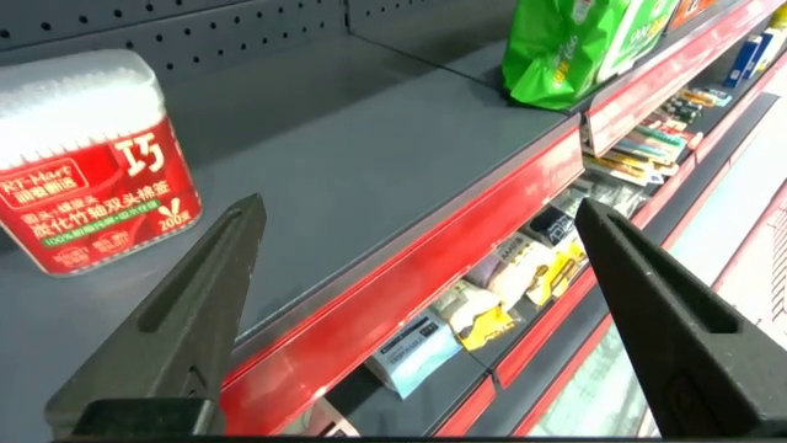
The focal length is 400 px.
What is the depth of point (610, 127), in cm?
34.4
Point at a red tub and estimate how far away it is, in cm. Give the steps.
Pixel: (91, 160)
Endpoints: (46, 60), (117, 258)
Span in pixels = √((117 - 46)² + (258 - 60)²) = 210 px
True span ≈ 10.5 cm
Distance = focal length × true span / span in pixels = 400 × 10.5 / 210 = 20.0 cm
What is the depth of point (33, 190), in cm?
17.7
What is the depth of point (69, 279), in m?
0.21
